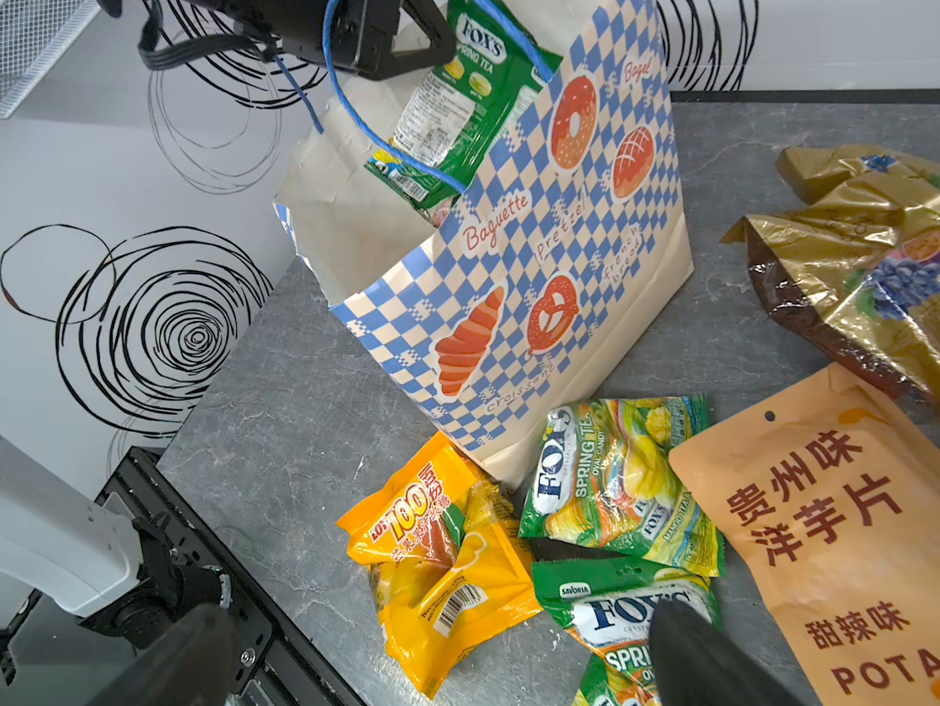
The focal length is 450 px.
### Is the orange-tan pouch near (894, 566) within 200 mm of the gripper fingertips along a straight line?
no

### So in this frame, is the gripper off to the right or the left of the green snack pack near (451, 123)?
left

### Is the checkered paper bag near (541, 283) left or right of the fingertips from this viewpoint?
right

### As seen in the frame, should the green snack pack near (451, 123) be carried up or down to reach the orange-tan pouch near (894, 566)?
down

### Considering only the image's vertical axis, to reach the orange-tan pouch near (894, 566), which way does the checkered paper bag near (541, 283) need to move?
down

